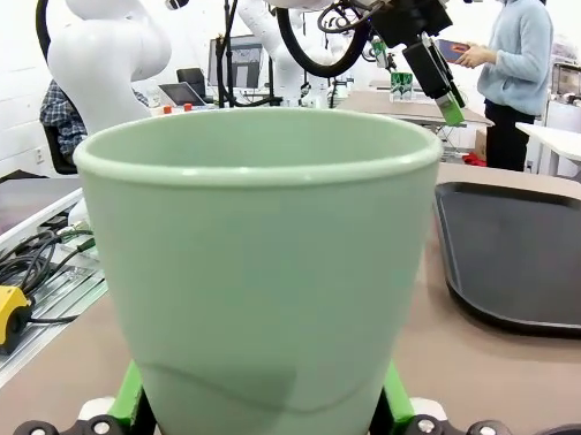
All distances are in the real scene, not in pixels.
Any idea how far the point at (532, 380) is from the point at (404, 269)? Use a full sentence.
distance from the point at (532, 380) to the point at (404, 269) is roughly 22 cm
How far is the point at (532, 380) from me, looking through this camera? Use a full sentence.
The point at (532, 380) has a depth from the camera of 22 cm.
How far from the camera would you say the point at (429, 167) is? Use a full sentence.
Seen from the camera, the point at (429, 167) lies at a depth of 7 cm.
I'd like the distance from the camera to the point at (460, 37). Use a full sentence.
The depth at the point at (460, 37) is 365 cm.
